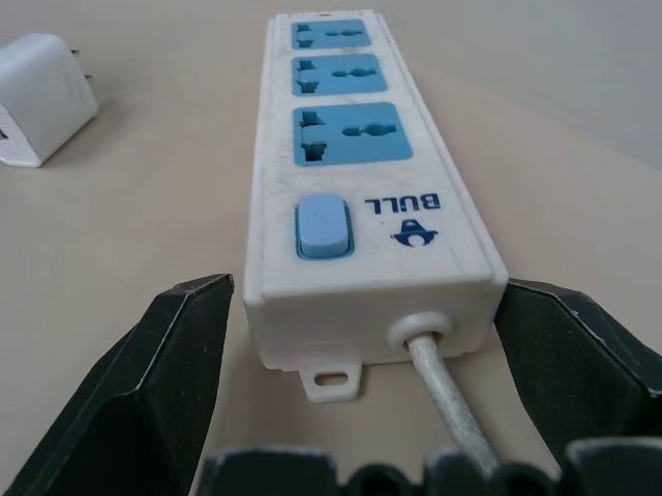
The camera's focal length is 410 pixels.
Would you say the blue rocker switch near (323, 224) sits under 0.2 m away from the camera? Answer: Yes.
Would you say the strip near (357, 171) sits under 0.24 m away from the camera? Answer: Yes.
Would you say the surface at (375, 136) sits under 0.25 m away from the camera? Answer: Yes.
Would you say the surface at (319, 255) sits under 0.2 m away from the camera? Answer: Yes.
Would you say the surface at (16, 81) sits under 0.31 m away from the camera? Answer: Yes.
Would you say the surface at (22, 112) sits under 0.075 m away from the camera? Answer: No.
